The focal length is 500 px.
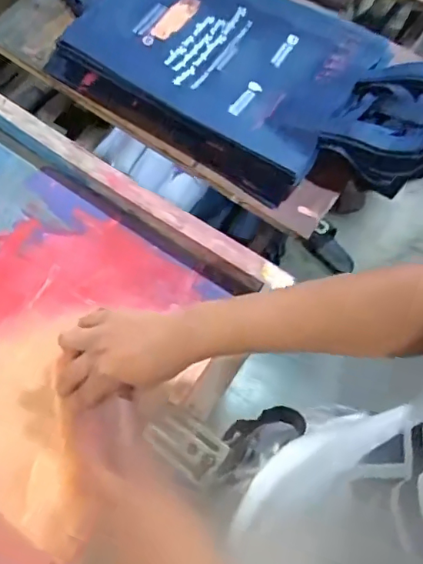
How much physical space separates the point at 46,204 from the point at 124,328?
10.85 inches

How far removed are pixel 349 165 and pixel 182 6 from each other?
0.35m

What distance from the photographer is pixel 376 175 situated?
0.70 m

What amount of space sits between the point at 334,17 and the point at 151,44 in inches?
11.30

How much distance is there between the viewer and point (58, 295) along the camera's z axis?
60.1 cm

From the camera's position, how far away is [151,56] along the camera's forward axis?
784 mm

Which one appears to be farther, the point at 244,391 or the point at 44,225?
the point at 244,391

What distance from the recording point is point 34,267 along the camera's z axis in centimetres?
61.3

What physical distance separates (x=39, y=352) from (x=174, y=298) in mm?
173

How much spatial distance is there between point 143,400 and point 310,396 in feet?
1.40

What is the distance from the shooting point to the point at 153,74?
2.555 ft

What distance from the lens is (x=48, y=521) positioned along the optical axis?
494mm

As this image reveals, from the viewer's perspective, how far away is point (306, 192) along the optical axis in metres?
0.70

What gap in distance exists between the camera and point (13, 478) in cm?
50.8

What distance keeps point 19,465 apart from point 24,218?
1.008 ft

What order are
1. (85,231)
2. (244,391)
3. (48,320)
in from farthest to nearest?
(244,391)
(85,231)
(48,320)

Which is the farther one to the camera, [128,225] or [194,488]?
[128,225]

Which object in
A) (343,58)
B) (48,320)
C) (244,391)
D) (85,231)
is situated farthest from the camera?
(244,391)

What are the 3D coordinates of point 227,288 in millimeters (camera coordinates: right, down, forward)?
(16, 8, 620)

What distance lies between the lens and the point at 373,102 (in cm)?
69.3

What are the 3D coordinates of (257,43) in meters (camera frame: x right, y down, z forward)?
(0.065, -0.362, 0.774)

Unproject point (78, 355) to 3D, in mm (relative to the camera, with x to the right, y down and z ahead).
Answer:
(-134, 74, 489)

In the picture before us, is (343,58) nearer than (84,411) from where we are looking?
No
